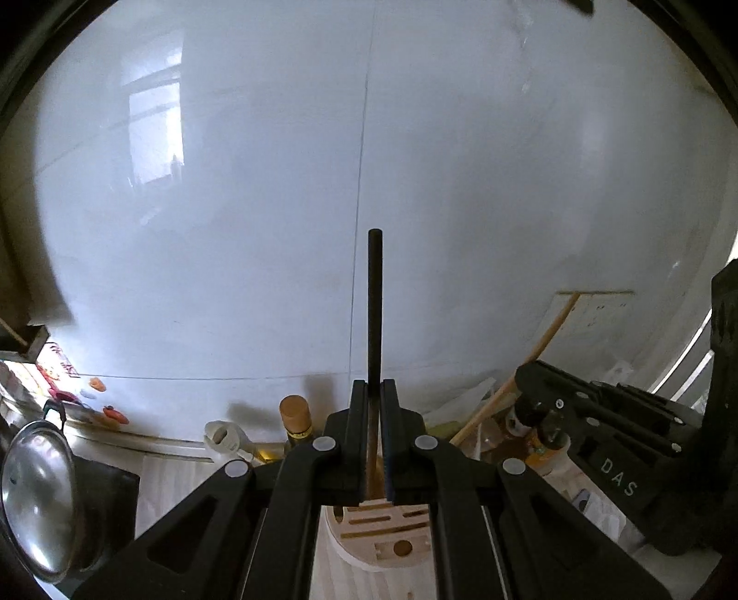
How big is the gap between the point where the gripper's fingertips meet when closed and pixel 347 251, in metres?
0.121

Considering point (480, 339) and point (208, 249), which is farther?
point (480, 339)

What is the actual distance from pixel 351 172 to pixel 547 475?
0.534m

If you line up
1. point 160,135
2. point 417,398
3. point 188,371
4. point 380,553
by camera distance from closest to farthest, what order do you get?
point 160,135
point 380,553
point 188,371
point 417,398

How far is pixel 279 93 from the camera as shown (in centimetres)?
12.8

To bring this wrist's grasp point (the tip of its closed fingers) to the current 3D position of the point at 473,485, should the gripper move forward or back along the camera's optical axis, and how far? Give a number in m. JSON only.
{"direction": "back", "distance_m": 0.074}

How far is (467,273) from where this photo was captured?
248 millimetres

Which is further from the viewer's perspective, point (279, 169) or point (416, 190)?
point (416, 190)

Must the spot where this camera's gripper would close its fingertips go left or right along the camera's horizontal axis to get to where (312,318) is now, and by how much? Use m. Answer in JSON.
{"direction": "left", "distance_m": 0.052}

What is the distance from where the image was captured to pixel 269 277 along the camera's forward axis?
0.219m

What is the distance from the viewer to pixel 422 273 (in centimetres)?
24.0

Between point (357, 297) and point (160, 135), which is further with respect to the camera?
point (357, 297)

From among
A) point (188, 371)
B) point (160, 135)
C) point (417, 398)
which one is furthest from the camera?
point (417, 398)

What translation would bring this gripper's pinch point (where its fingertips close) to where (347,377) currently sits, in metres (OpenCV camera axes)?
(-0.026, 0.038, 0.188)

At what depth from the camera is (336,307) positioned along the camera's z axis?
0.250 metres

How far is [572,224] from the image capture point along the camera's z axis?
225 millimetres

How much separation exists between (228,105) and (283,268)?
135mm

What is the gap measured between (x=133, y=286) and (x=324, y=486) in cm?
25.5

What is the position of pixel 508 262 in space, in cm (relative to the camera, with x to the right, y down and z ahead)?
(13.5, -5.1, 24.7)

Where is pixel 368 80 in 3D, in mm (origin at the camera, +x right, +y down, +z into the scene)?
(-1, -148, 132)

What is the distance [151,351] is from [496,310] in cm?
39.0

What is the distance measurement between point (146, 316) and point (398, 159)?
270 mm

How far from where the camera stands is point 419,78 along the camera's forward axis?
0.437ft

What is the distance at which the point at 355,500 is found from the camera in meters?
0.064

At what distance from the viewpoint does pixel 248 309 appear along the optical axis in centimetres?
23.5

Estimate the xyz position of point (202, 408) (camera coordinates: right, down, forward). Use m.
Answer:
(-0.233, 0.130, 0.324)

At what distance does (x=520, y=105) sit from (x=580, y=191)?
0.113 m
